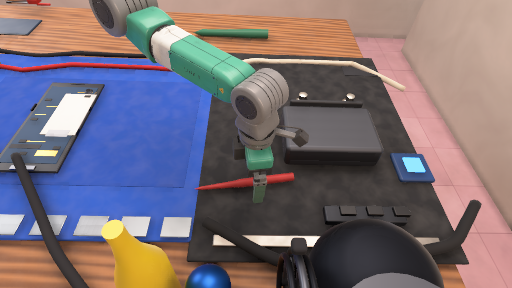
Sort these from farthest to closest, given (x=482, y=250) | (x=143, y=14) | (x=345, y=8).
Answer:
(x=345, y=8) → (x=482, y=250) → (x=143, y=14)

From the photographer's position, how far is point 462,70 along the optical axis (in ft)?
6.087

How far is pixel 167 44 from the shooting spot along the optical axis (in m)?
0.521

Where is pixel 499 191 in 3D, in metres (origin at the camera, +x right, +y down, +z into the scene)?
(1.294, 0.252, 1.565)

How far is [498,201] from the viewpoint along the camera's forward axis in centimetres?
157.0

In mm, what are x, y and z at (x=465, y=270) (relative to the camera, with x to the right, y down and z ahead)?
(958, 579, 1347)

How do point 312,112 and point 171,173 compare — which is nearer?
point 171,173

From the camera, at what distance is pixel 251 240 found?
1.987 ft

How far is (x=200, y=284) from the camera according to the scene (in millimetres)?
427

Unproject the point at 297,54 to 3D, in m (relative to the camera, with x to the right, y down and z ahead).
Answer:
(0.158, -0.340, 1.121)

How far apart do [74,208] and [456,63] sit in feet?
7.278

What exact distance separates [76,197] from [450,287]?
31.90 inches

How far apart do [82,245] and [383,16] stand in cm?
280.5

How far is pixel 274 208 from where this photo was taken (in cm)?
66.8

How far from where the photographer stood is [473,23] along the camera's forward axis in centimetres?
177.5

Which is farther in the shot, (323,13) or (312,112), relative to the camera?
(323,13)

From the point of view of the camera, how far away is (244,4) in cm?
250.0

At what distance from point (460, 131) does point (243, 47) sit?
1550 mm

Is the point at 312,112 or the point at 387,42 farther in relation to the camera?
the point at 387,42

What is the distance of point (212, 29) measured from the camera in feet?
3.804

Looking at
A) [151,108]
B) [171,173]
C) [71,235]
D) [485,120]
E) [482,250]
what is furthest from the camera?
[485,120]

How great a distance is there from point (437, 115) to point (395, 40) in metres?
1.011

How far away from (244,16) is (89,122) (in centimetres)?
81.5
